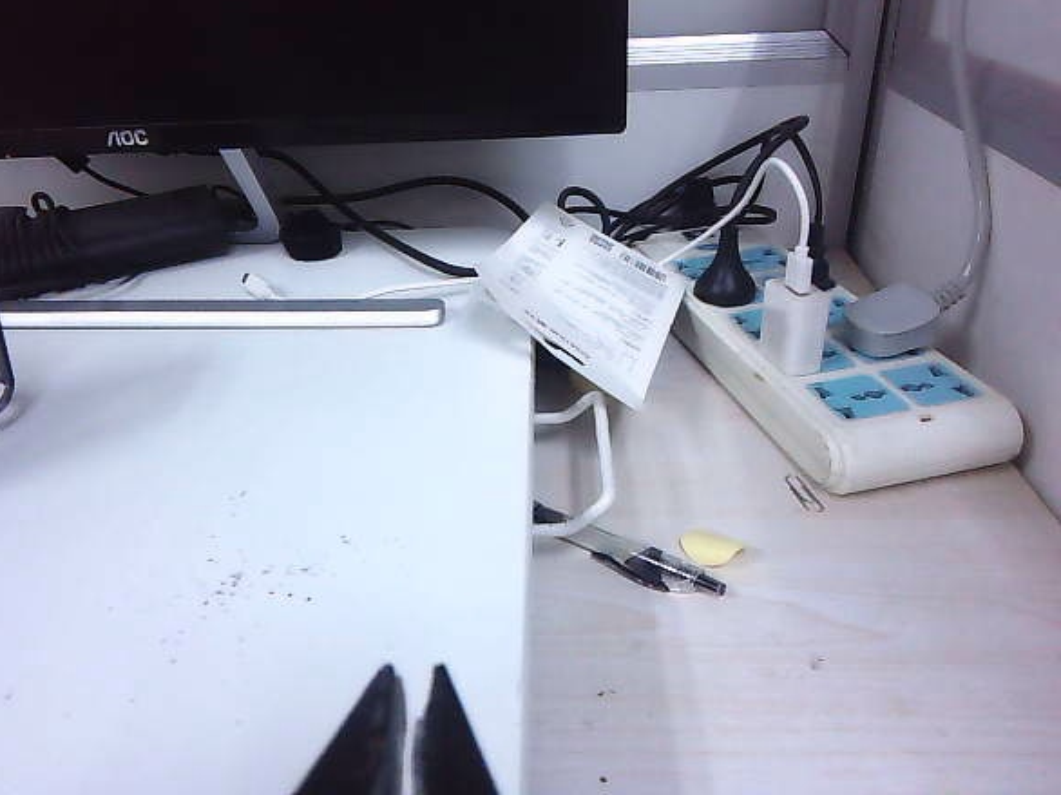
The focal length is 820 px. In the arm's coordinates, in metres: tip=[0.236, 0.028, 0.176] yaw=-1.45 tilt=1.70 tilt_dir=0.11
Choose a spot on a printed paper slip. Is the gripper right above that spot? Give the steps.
Printed paper slip: pixel (585, 301)
Spot straight below the gripper: below the picture
Offset right in the picture ≈ 0.050 m
Offset up in the picture ≈ 0.345 m
Picture right, in the arm's axes = (cos(yaw), sin(yaw)) = (cos(-1.45), sin(-1.45)) = (0.121, -0.993)
Picture up, in the arm's axes = (-sin(yaw), cos(yaw)) = (0.993, 0.121)
Move = offset right * picture right + offset up * picture up = 0.050 * (0.121, -0.993) + 0.345 * (0.993, 0.121) = (0.349, -0.008) m
Goal = tip + move = (0.236, 0.028) + (0.349, -0.008) = (0.585, 0.020) m
Length of the move = sqrt(0.349^2 + (-0.008)^2) = 0.349 m
Lined up (within 0.02 m)? 0.349 >= 0.02, so no
